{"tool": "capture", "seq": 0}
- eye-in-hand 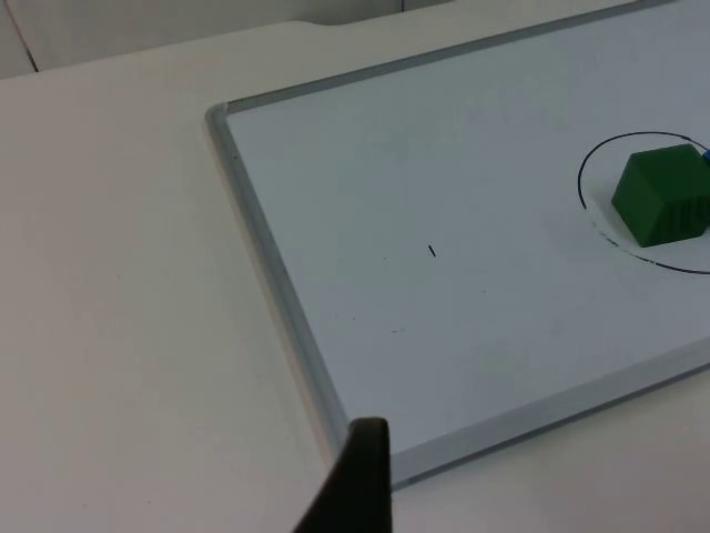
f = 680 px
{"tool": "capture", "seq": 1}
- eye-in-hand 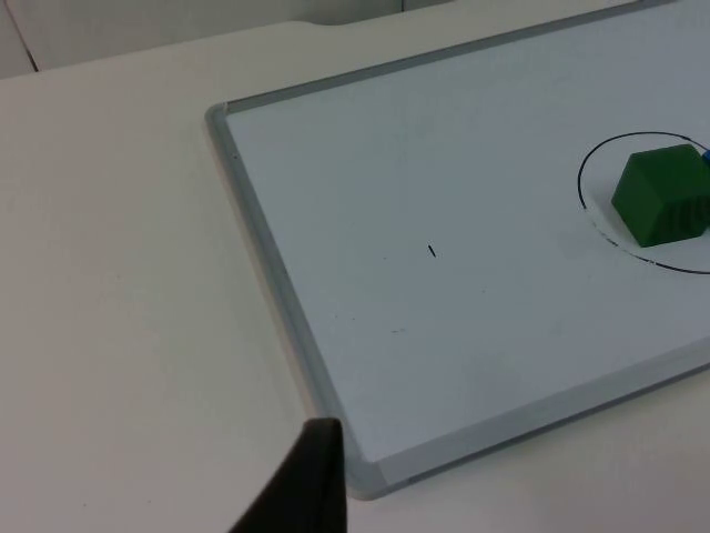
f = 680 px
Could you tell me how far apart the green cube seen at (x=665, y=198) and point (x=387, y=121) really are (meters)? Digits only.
0.248

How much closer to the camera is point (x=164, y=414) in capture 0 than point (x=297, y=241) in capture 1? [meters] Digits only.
0.092

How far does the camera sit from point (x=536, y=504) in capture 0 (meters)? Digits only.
0.390

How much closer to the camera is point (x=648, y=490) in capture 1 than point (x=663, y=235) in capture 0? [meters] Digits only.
0.109

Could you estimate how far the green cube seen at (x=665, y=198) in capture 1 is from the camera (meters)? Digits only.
0.475

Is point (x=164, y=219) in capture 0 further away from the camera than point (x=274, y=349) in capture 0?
Yes

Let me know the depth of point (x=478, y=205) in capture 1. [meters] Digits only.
0.543

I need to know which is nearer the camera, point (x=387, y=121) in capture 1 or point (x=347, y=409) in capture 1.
point (x=347, y=409) in capture 1

